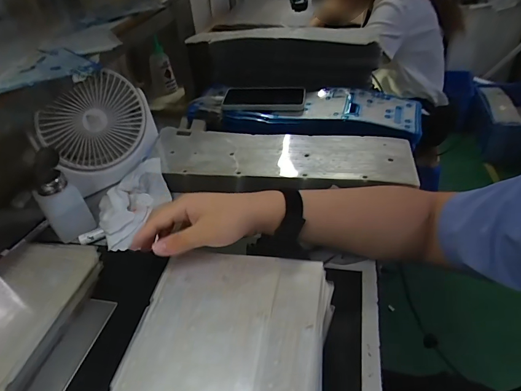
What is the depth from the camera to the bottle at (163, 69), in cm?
93.4
